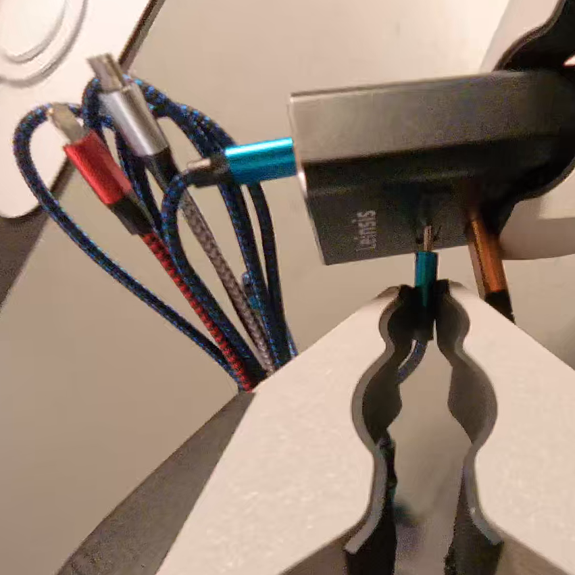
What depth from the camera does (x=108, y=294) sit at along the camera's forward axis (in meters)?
0.33

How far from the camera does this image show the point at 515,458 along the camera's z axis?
0.07 meters

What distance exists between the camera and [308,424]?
0.09 m

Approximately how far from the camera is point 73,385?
328mm

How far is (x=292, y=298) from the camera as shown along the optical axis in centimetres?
25.7

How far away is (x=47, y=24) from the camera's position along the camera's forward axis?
39.2 cm
